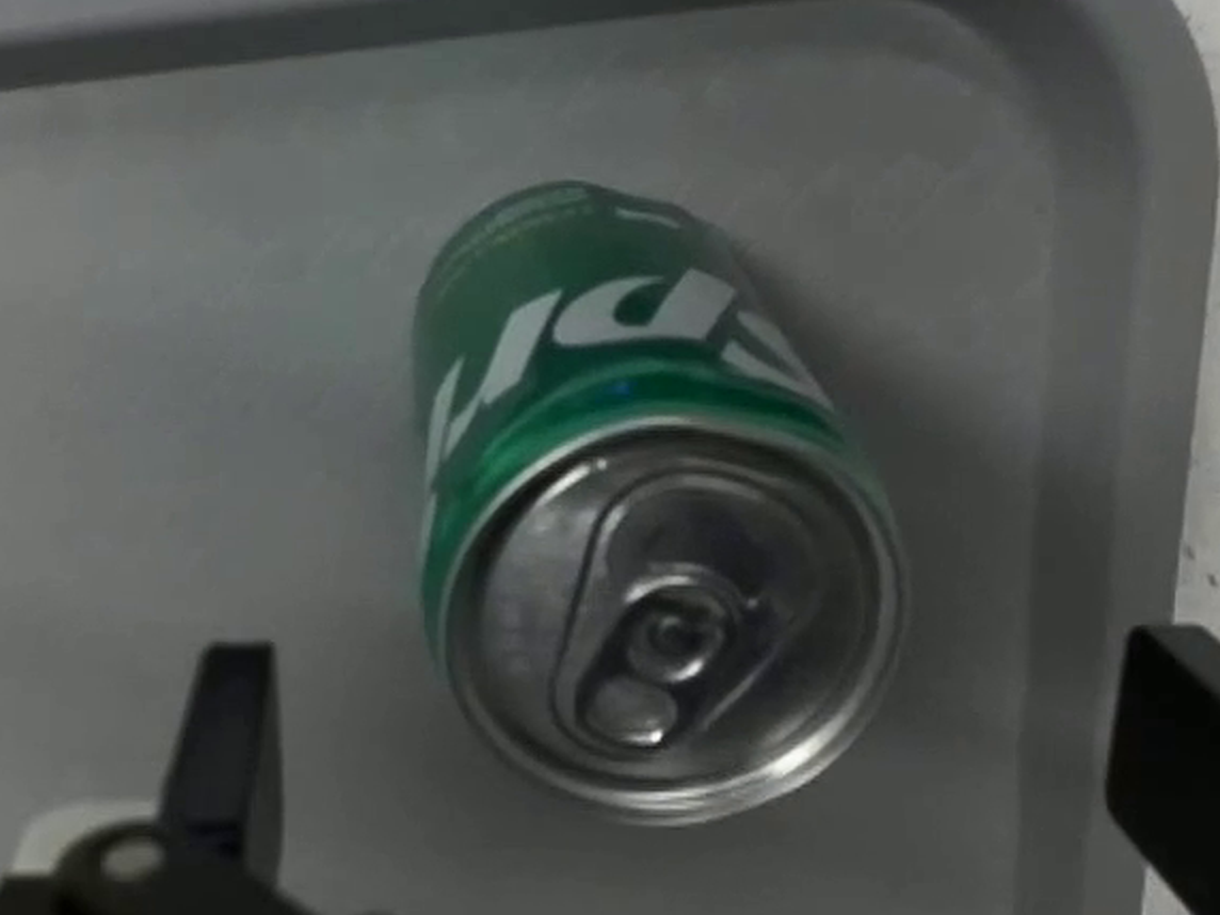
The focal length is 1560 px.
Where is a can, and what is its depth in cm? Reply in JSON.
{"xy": [660, 547], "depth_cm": 17.5}
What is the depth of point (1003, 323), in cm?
27.1
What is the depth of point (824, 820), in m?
0.316
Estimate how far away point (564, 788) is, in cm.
19.1
